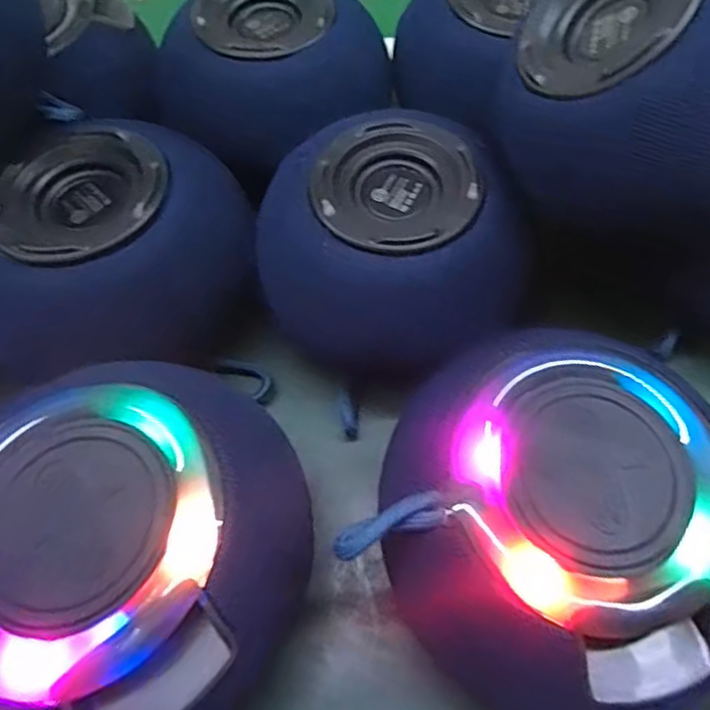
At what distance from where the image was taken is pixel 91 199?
0.959 feet

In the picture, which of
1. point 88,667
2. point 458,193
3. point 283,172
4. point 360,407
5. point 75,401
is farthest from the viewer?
point 360,407

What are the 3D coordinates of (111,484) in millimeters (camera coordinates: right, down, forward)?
(-78, 39, 226)

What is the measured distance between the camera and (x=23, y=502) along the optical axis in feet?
0.738

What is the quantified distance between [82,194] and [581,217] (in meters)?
0.231

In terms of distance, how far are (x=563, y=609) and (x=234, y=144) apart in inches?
11.50

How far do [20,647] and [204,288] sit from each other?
0.502 ft

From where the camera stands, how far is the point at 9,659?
8.36 inches

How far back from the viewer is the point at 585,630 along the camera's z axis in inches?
7.88

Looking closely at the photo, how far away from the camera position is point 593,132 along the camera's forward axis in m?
0.268

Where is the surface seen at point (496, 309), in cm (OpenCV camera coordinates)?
(7.1, -2.4, 31.5)

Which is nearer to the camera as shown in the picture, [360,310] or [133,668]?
[133,668]

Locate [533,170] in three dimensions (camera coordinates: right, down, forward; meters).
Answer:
(0.082, -0.084, 0.279)

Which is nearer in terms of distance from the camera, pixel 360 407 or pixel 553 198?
pixel 553 198

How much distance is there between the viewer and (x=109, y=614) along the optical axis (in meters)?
0.211

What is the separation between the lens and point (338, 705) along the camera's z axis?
11.46 inches

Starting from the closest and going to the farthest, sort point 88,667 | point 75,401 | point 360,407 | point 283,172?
1. point 88,667
2. point 75,401
3. point 283,172
4. point 360,407

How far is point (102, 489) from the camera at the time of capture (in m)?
0.225

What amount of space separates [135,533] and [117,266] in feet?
0.364

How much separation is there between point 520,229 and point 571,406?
0.344 ft

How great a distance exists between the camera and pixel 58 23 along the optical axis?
0.327 meters

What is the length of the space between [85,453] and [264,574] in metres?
0.072

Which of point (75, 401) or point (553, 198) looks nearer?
point (75, 401)
